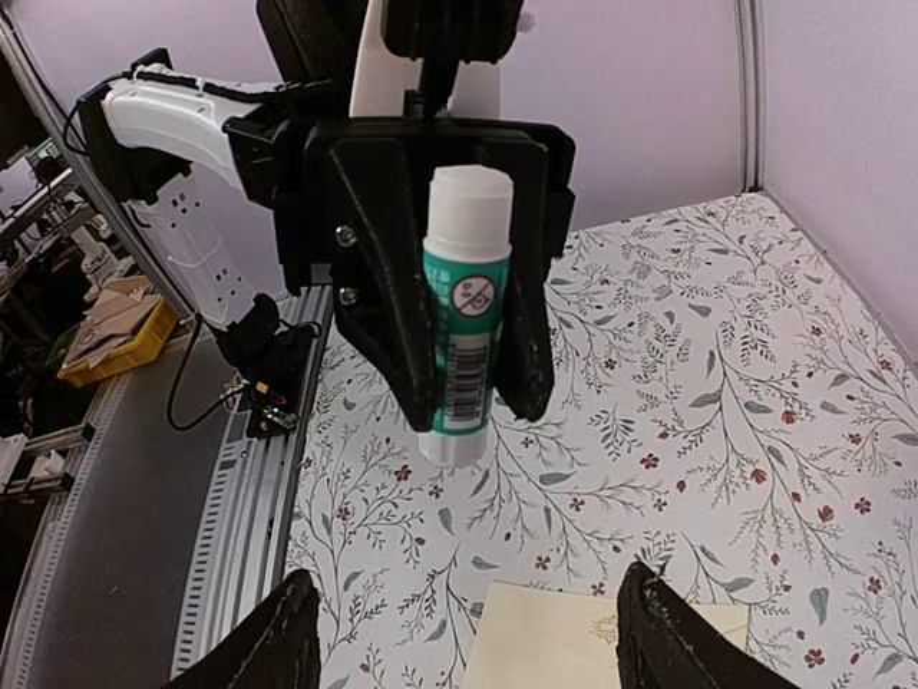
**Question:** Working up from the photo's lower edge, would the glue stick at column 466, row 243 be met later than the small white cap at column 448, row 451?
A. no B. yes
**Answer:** B

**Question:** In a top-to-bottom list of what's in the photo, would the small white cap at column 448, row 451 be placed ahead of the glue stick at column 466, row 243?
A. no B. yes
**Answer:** A

